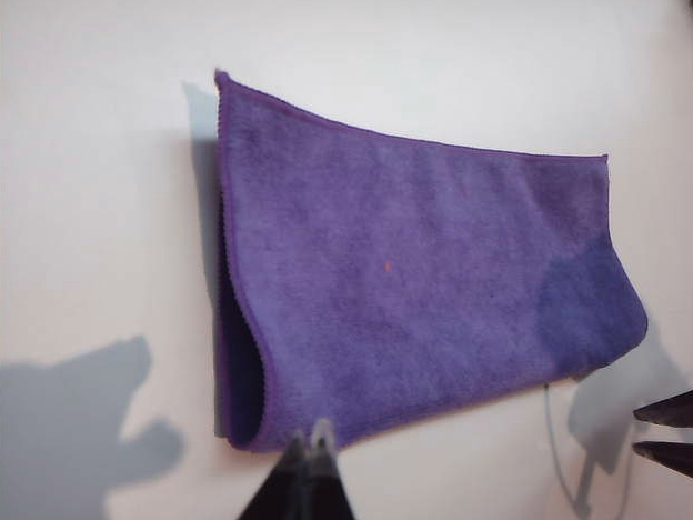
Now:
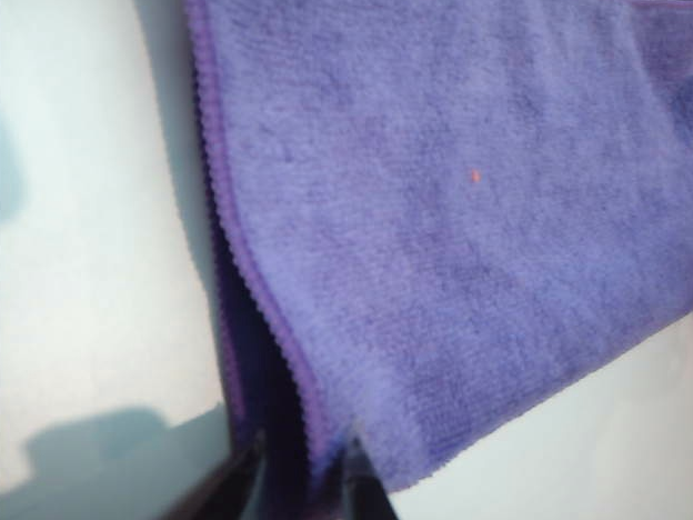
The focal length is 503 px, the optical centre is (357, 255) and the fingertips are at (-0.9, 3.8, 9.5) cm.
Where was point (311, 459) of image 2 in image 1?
[264, 418]
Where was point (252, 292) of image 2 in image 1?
[243, 313]
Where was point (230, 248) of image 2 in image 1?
[234, 290]
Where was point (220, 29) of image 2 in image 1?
[236, 184]
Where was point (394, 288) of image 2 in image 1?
[326, 329]
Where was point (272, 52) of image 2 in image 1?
[263, 193]
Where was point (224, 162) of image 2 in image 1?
[233, 248]
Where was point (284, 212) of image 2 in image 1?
[264, 277]
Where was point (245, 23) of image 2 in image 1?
[250, 180]
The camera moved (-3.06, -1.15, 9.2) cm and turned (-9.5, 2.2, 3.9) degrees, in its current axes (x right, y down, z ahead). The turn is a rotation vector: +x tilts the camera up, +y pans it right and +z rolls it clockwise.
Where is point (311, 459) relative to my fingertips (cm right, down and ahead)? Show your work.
Same point in image 1: (264, 418)
Lens distortion: small
Without the rotation = (264, 418) rotated by (9.5, -2.2, -3.9) degrees = (256, 337)
Shift in y = 337 - 459 = -122 px
Pixels from centre = 337 - 255 = 82 px
Depth = (focal length × move down - pixels from centre × move ahead) / shift = (503 × (-1.15) - 82 × 9.2) / (-122) = (-578.45 - 754.4) / (-122) = -1332.85 / (-122) = 10.9 cm
Right of the camera = (x - centre x) × depth / focal length = (311 - 357) × 10.9 / 503 = -1.0 cm
Down from the camera = (y - centre y) × depth / focal length = (459 - 255) × 10.9 / 503 = 4.4 cm
From the fingertips = (right, down, depth) - fingertips = (-1.0, 4.4, 10.9) - (-0.9, 3.8, 9.5) = (-0.1, 0.6, 1.4) cm
If I closed now, would that point be between the fingertips? maybe
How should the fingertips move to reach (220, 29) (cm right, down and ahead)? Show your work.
Same point in image 1: (236, 184)
Lens distortion: small
Without the rotation = (236, 184) rotated by (9.5, -2.2, -3.9) degrees = (203, 105)
Shift in y = 105 - 29 = 76 px
Pixels from centre = 105 - 255 = -150 px
Depth = (focal length × move down - pixels from centre × move ahead) / shift = (503 × (-1.15) - (-150) × 9.2) / 76 = (-578.45 - (-1380)) / 76 = 801.55 / 76 = 10.5 cm
Right of the camera = (x - centre x) × depth / focal length = (220 - 357) × 10.5 / 503 = -2.9 cm
Down from the camera = (y - centre y) × depth / focal length = (29 - 255) × 10.5 / 503 = -4.7 cm
From the fingertips = (right, down, depth) - fingertips = (-2.9, -4.7, 10.5) - (-0.9, 3.8, 9.5) = (-2.0, -8.5, 1.0) cm
If I closed now, would that point be between the fingertips? no
